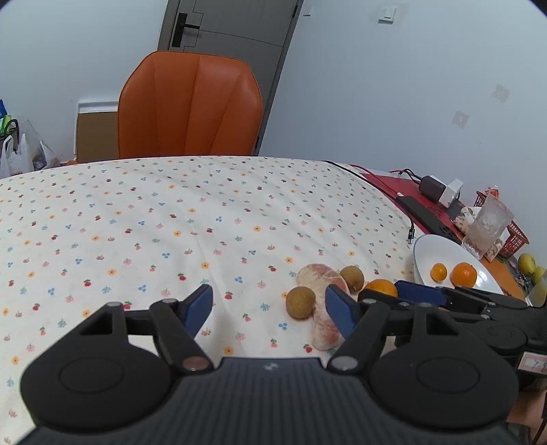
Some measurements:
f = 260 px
The vector from the orange chair located at (191, 103) to the brown round fruit located at (300, 303) has a length of 80.5cm.
From the lens, the orange chair located at (191, 103) is about 76.9cm away.
A string stretched from the charger located at (434, 188) to the spot at (189, 341) would measure 66.2cm.
